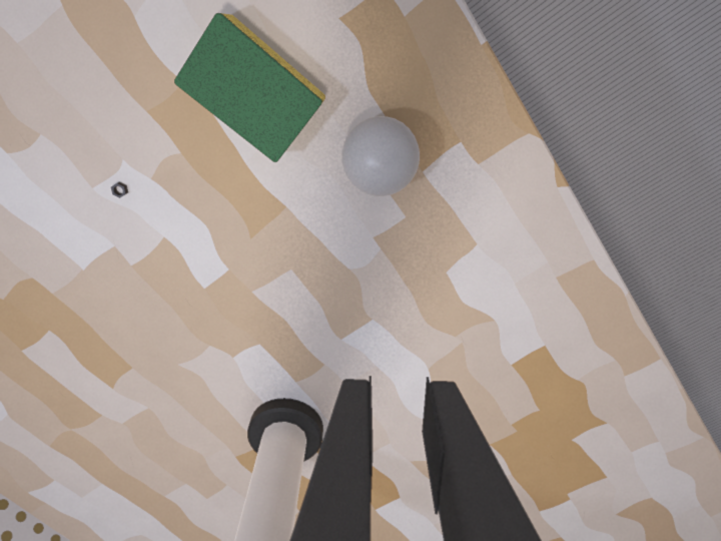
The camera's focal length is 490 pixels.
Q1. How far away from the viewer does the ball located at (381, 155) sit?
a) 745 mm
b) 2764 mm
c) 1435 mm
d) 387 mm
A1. d

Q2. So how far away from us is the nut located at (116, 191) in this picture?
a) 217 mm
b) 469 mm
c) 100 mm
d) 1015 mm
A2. b

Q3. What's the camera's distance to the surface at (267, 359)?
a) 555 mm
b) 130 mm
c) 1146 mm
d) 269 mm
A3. a

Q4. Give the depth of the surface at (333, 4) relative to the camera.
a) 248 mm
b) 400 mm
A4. b

